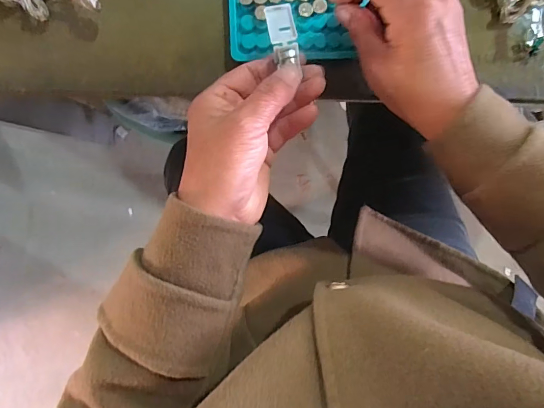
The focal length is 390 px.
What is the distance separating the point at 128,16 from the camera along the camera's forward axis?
31.1 centimetres

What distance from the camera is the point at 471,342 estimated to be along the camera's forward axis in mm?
196

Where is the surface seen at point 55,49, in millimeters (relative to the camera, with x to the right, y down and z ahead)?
(-170, -123, 314)

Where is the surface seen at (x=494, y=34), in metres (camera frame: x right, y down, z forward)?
(0.187, -0.143, 0.304)

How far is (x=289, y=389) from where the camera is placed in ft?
0.716

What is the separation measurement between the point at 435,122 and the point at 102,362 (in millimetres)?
266

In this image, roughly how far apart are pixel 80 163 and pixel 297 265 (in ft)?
2.830

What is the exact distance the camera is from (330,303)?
0.824ft

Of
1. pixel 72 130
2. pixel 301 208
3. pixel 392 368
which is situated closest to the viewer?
pixel 392 368

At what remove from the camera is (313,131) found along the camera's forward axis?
966 millimetres

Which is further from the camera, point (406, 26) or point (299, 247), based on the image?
point (299, 247)

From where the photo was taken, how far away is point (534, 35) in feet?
0.955

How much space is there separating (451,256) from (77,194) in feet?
3.165

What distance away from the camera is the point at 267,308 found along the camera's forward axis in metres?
0.366

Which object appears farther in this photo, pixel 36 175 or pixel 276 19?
pixel 36 175

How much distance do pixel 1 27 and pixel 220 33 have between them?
16.7 cm

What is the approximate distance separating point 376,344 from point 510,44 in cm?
27.1

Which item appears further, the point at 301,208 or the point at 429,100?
the point at 301,208

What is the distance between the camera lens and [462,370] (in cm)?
18.5

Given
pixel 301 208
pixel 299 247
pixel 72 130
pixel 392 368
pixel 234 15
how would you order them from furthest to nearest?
pixel 301 208
pixel 72 130
pixel 299 247
pixel 234 15
pixel 392 368

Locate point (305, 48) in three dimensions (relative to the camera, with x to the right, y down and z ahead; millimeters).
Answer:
(28, -124, 301)

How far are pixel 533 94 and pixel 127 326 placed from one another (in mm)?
358

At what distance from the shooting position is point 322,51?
30.3 centimetres
